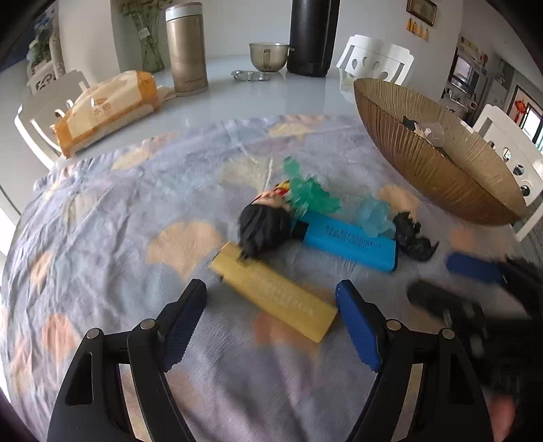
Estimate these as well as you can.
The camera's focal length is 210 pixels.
> What width must the gripper clear to close on the yellow case? [inches]
0.9 inches
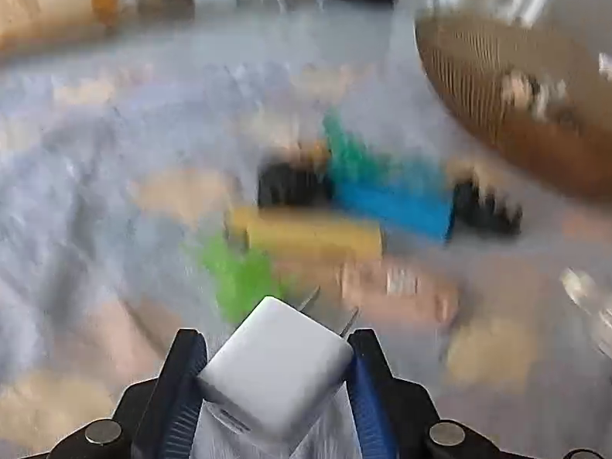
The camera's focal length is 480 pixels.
> What width must the gripper clear to close on the white cube-shaped charger? [inches]
1.0 inches
